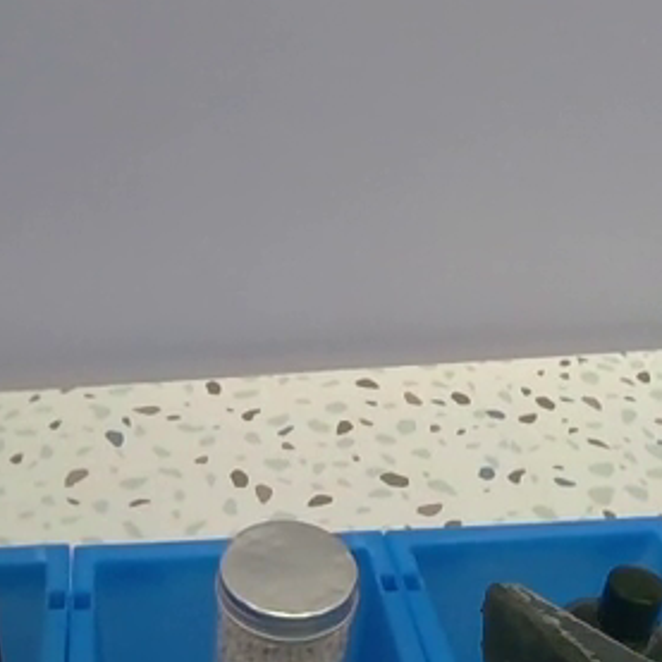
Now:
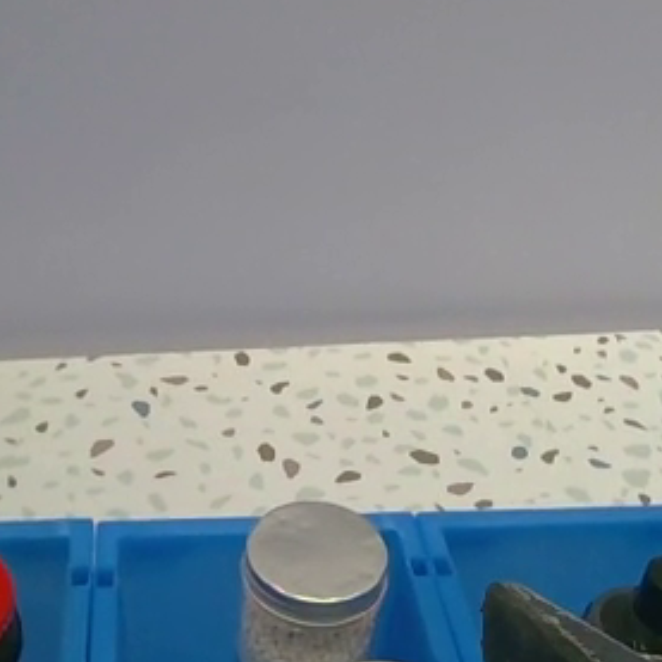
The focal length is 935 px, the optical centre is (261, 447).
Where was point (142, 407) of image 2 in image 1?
[115, 437]
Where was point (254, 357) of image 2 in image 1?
[225, 386]
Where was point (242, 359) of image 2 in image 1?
[213, 388]
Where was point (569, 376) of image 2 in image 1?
[534, 398]
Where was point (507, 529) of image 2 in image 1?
[475, 544]
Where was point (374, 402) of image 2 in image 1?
[343, 428]
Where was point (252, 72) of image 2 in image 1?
[217, 109]
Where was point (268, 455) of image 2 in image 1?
[241, 481]
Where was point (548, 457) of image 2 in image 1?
[515, 477]
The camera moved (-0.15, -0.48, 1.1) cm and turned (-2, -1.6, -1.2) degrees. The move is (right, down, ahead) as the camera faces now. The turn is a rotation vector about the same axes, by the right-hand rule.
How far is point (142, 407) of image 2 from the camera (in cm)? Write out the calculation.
Match in image 1: (115, 437)
Lens distortion: small
Without the rotation = (115, 437) rotated by (2, 1.6, 1.2) degrees = (142, 402)
Disparity in y = 402 − 407 = -5 px, too small to triangulate
Depth ≈ 69.6 cm
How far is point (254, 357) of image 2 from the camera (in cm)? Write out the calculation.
Match in image 1: (225, 386)
Lens distortion: small
Without the rotation = (225, 386) rotated by (2, 1.6, 1.2) degrees = (253, 353)
Disparity in y = 353 − 357 = -4 px, too small to triangulate
Depth ≈ 75.4 cm
